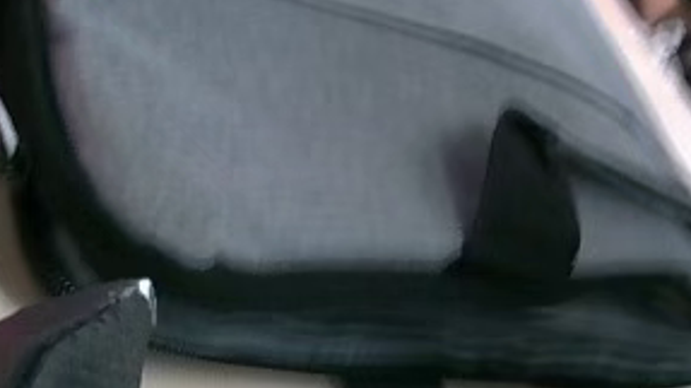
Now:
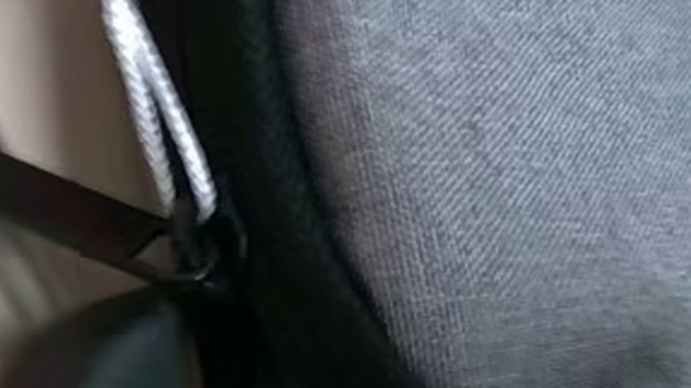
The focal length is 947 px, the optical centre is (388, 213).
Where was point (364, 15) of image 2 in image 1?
[89, 61]
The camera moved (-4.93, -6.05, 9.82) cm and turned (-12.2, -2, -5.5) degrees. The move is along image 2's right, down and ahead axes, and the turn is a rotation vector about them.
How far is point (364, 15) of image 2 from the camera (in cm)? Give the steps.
Match in image 1: (89, 61)
Lens distortion: small
With the camera's turn undone = (89, 61) rotated by (12.2, 2, 5.5) degrees = (134, -182)
Disparity in x = 134 - 364 = -230 px
Pixels from centre = 134 - 388 = -254 px
Depth = (focal length * move right - pixels from centre * move ahead) / disparity = (947 * (-4.93) - (-254) * 9.82) / (-230) = (-4668.71 - (-2494.28)) / (-230) = -2174.43 / (-230) = 9.5 cm
